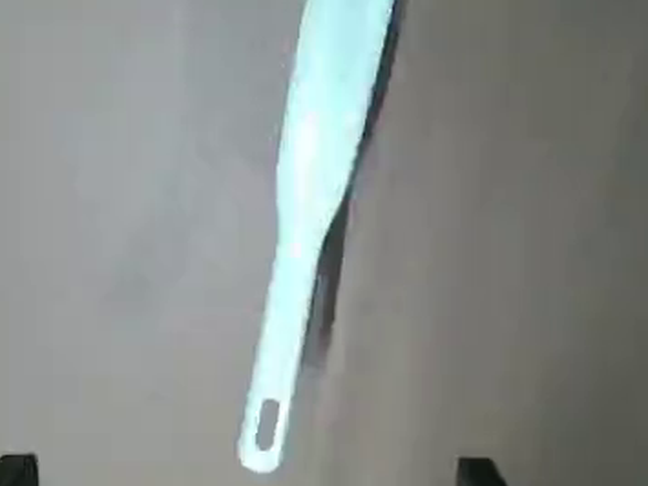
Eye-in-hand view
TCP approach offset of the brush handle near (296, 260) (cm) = 21.6
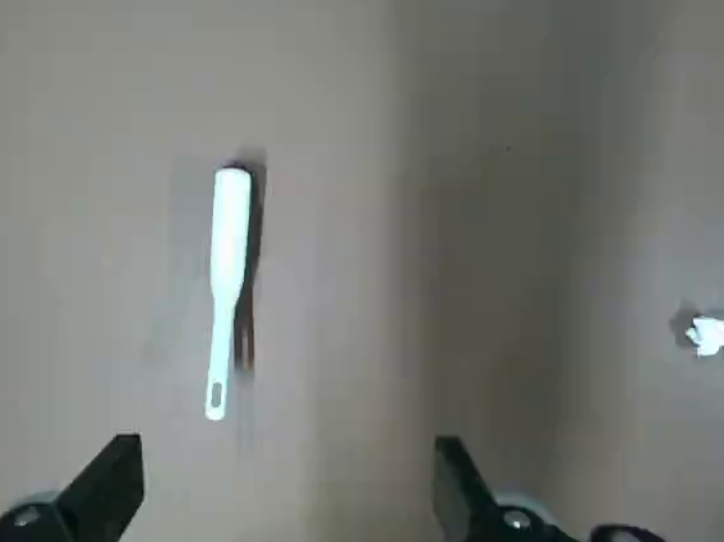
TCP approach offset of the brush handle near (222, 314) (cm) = 42.2
